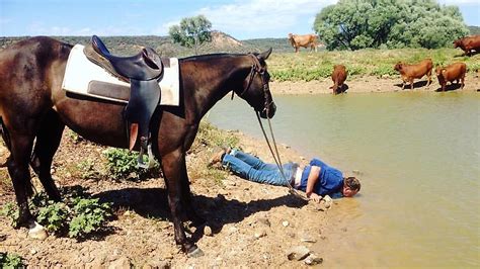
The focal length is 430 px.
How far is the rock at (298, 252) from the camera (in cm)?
518.8
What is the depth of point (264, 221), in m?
5.934
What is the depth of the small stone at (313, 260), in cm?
512.9
